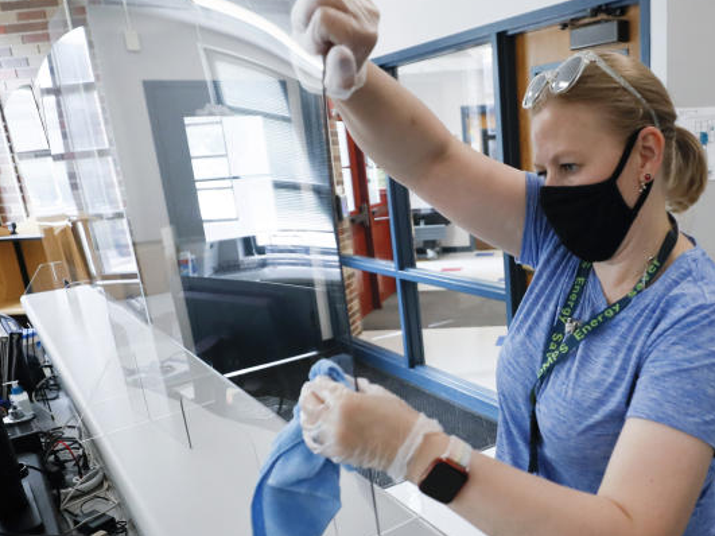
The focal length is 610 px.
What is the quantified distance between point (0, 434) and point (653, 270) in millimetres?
1256

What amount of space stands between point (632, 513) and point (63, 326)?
6.70ft

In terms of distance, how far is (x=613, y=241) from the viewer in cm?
81

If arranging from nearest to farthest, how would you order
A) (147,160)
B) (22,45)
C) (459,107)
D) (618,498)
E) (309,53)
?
1. (618,498)
2. (309,53)
3. (147,160)
4. (459,107)
5. (22,45)

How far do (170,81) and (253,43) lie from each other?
0.15 metres

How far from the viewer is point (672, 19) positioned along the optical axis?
216cm

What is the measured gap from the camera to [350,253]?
13.6 feet

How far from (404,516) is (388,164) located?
22.0 inches

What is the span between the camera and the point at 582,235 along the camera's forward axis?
0.83m

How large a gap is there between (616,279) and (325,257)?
1.36 ft

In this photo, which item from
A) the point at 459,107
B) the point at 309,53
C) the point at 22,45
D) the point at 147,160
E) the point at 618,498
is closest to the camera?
the point at 618,498

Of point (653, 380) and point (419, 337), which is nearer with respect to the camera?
point (653, 380)

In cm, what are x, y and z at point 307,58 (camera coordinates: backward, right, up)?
(-77, -6, 25)

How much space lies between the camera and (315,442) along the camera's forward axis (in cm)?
60

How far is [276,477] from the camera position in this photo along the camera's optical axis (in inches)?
24.7

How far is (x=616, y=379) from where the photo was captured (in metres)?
0.70

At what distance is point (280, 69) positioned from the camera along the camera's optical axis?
778 millimetres

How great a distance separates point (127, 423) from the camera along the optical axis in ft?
3.95

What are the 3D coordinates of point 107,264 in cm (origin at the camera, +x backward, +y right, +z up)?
(-184, -70, 0)

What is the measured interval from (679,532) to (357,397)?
35cm

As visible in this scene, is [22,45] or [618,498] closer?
[618,498]

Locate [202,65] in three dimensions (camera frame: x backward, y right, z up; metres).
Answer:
(-0.81, -0.19, 0.25)

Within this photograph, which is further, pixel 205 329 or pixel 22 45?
pixel 22 45
